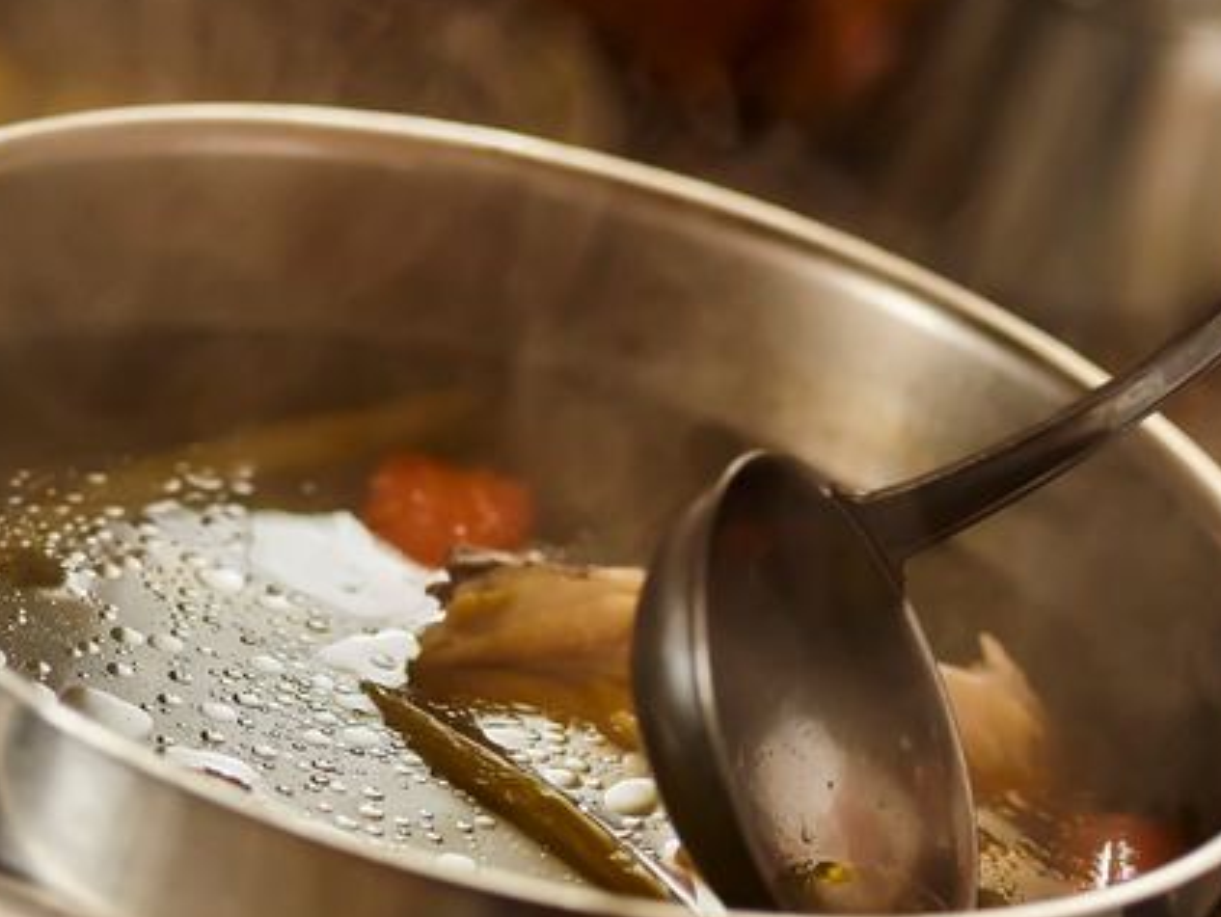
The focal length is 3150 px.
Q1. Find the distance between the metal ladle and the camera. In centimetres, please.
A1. Approx. 46.1 cm.

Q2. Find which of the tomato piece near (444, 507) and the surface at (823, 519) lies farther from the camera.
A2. The tomato piece near (444, 507).

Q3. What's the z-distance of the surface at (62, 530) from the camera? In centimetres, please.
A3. Approx. 49.8 cm.

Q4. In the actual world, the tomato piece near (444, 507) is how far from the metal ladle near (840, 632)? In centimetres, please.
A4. Approx. 9.8 cm.

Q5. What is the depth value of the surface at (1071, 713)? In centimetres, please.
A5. Approx. 52.3 cm.

